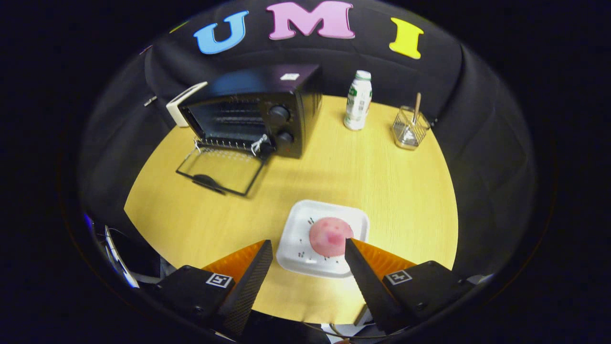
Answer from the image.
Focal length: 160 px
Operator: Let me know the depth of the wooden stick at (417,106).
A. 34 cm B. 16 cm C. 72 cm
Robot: A
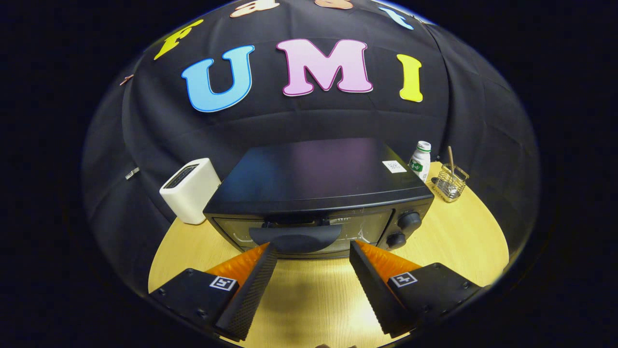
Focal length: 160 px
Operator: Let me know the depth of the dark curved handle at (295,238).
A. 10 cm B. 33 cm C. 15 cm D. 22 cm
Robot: C
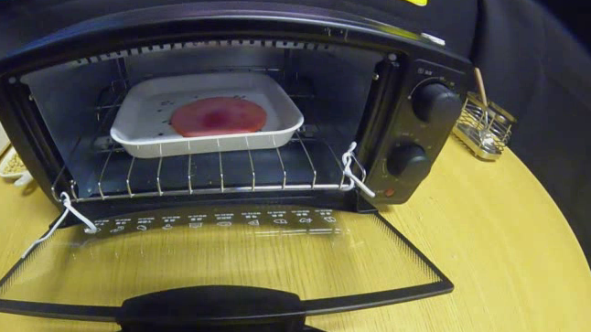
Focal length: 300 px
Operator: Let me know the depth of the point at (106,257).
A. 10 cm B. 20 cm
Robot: B
